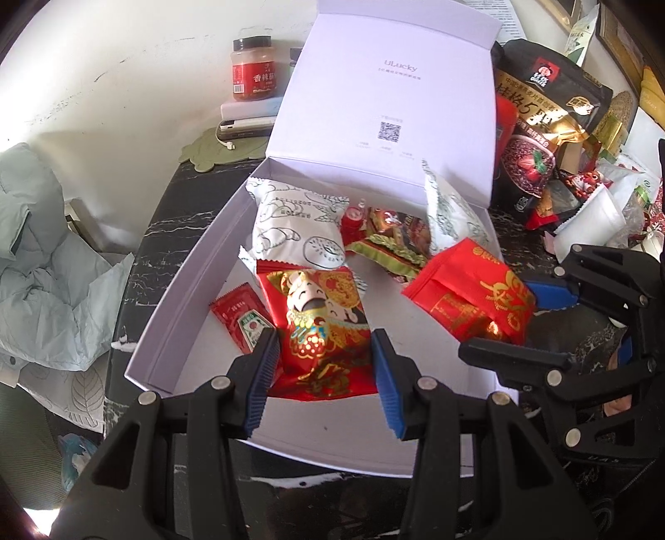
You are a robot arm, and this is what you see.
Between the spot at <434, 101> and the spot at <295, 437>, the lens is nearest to the spot at <295, 437>.
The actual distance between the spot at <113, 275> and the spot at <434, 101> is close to 66.2cm.
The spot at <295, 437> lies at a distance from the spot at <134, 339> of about 15.4cm.
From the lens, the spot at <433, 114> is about 20.3cm away.
